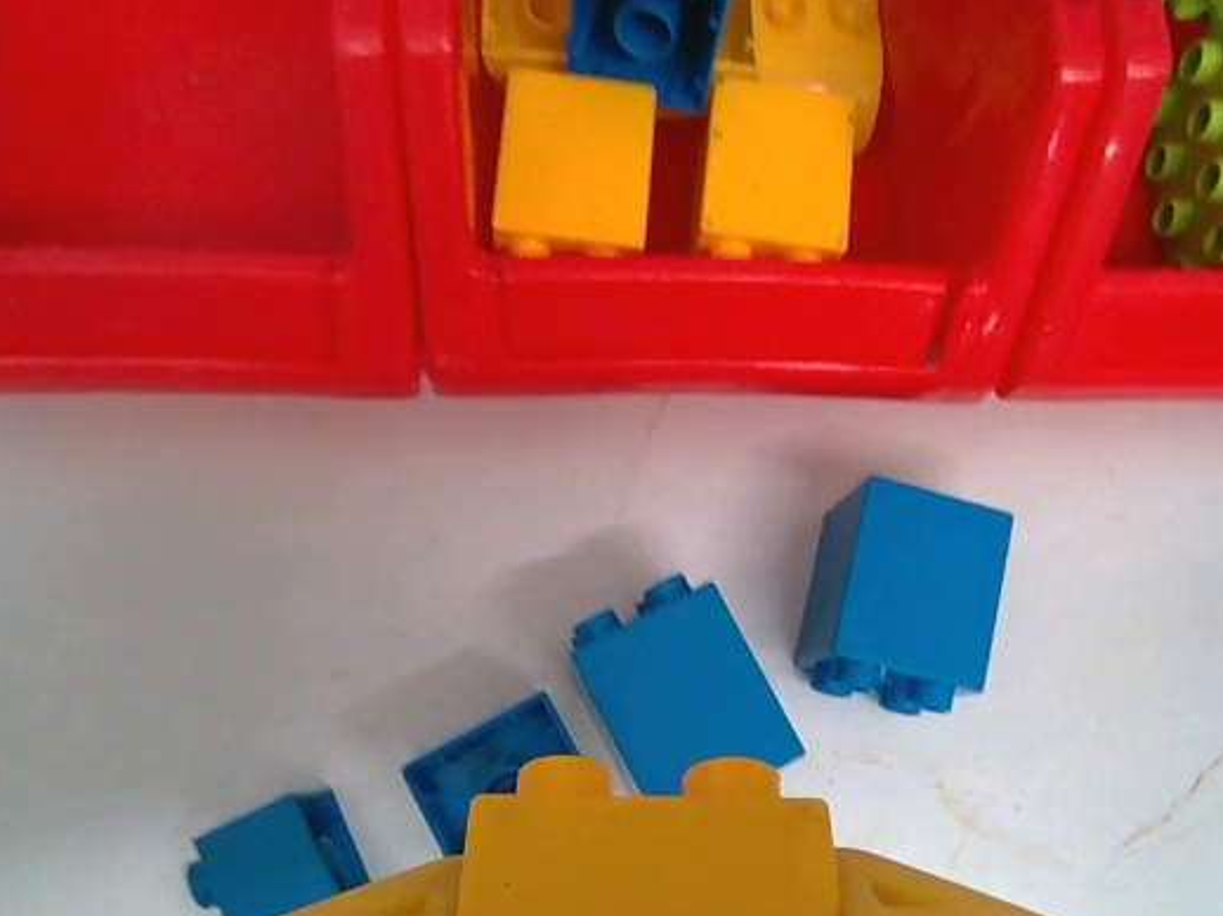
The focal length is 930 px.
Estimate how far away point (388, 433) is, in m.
0.215
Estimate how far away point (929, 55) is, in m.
0.206
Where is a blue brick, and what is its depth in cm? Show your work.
Location: (482, 761)
Endpoints: (424, 813), (567, 734)
Span in pixels = sqrt((567 - 424)^2 + (813 - 734)^2) = 163 px
Real span: about 3.1 cm
Distance from the camera = focal length * real span / span in pixels = 930 * 3.1 / 163 = 17.7 cm
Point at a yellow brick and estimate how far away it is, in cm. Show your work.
Location: (577, 135)
Endpoints: (500, 160), (650, 173)
Span in pixels = sqrt((650 - 500)^2 + (173 - 160)^2) = 151 px
Real span: about 3.2 cm
Distance from the camera = focal length * real span / span in pixels = 930 * 3.2 / 151 = 19.7 cm
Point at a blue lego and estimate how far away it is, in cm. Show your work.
Location: (903, 603)
Endpoints: (883, 704), (927, 491)
Span in pixels = sqrt((927 - 883)^2 + (704 - 491)^2) = 217 px
Real span: about 4.7 cm
Distance from the camera = focal length * real span / span in pixels = 930 * 4.7 / 217 = 20.1 cm
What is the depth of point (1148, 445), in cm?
23.3
